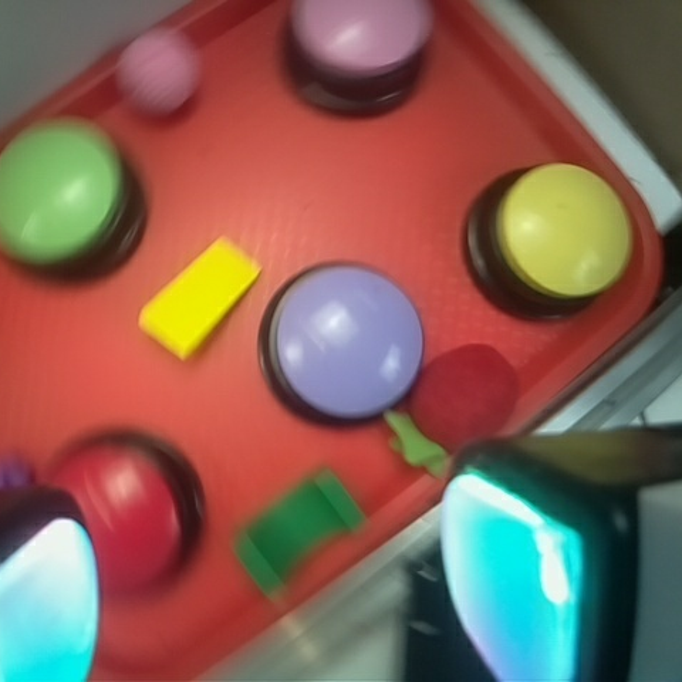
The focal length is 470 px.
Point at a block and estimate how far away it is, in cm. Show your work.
Pixel: (191, 306)
Opposite edges: (158, 342), (238, 249)
Span in pixels = sqrt((238 - 158)^2 + (342 - 249)^2) = 123 px
Physical span ≈ 6.7 cm
Distance from the camera = focal length * physical span / span in pixels = 470 * 6.7 / 123 = 25.6 cm
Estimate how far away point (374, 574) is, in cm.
24.4
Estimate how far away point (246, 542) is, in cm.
24.0
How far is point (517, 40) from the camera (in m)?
0.297
